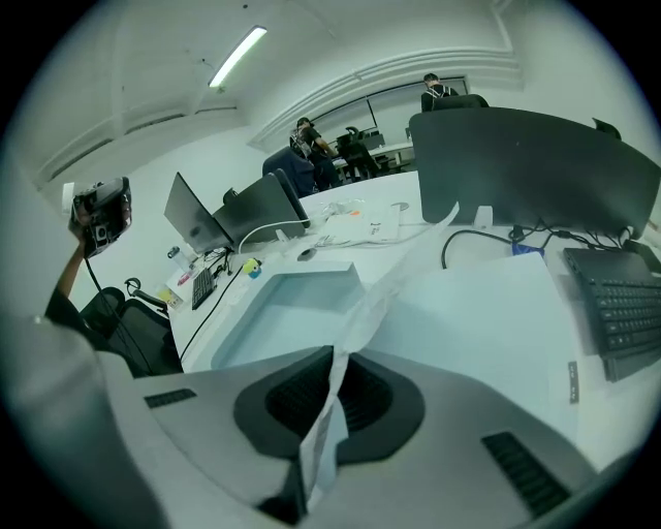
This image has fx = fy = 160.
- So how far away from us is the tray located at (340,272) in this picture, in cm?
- About 27.5 centimetres.
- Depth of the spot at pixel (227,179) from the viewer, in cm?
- 253.5 centimetres.
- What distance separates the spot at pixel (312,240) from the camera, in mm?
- I'd say 547 millimetres.
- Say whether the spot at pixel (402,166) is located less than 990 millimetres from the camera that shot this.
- No
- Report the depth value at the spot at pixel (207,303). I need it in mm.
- Roughly 523 millimetres.
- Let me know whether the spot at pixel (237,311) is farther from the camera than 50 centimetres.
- No
